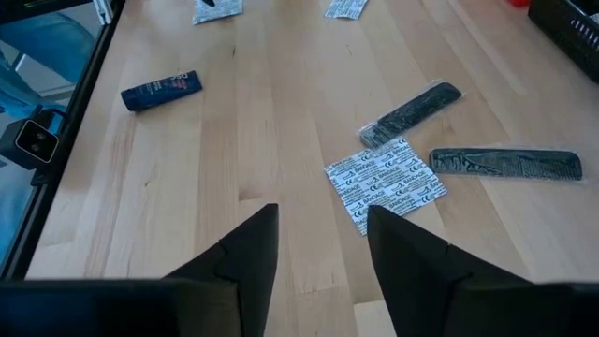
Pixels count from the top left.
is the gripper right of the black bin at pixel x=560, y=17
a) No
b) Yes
a
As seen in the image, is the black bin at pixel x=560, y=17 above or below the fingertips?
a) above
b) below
a
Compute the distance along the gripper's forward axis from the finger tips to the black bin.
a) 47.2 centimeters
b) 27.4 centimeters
b
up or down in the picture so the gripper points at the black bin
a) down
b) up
b
